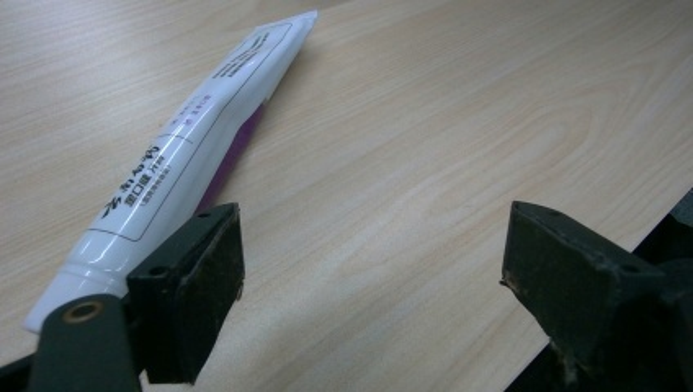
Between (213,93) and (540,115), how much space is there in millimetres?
174

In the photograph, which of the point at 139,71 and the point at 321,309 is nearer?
the point at 321,309

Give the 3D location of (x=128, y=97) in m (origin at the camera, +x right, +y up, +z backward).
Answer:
(-0.118, 0.053, -0.190)

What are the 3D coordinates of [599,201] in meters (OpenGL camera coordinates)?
(0.120, -0.003, -0.168)

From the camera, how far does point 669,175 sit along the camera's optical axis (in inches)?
7.06

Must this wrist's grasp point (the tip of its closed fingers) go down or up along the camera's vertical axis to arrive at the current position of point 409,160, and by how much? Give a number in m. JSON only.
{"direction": "up", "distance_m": 0.025}

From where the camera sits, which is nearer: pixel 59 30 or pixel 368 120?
pixel 368 120

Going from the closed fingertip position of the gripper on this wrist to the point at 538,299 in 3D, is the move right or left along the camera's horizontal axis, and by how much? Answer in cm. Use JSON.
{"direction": "right", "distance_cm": 3.6}

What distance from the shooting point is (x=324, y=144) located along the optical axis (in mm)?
179

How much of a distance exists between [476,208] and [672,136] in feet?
0.435

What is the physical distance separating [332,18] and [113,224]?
0.642 ft

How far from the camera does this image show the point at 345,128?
18.6cm

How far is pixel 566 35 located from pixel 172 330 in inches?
11.71

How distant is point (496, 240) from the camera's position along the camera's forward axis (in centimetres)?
15.3

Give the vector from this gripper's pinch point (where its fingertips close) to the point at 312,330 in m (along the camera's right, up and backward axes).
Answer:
(-0.022, -0.041, -0.014)

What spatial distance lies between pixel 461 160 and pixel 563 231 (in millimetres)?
103

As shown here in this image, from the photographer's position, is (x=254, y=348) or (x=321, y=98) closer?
(x=254, y=348)

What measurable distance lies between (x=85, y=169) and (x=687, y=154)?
0.304m

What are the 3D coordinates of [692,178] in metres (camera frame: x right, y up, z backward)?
(0.175, 0.009, -0.179)

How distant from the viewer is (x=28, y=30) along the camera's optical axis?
0.712 feet

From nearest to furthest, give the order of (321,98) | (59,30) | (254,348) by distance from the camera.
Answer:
(254,348), (321,98), (59,30)

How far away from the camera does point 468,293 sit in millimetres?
139

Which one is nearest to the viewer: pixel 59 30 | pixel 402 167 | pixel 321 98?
pixel 402 167

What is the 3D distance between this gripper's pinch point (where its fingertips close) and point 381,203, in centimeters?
4.8

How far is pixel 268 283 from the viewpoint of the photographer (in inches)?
5.39

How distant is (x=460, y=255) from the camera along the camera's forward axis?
14.8 centimetres

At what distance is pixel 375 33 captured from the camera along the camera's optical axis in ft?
0.776
